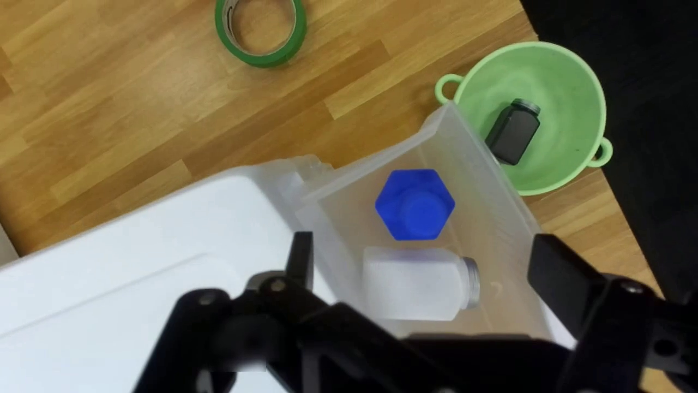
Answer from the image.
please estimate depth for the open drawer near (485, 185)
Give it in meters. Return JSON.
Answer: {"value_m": 0.207}
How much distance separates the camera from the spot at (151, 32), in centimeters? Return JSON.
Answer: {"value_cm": 47.9}
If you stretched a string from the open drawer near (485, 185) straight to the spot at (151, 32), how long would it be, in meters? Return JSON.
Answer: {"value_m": 0.452}
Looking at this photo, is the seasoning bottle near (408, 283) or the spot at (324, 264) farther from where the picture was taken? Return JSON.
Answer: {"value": "seasoning bottle near (408, 283)"}
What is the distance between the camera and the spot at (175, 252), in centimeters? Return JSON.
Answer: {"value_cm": 18.5}
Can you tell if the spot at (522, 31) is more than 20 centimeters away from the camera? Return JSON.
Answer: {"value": true}
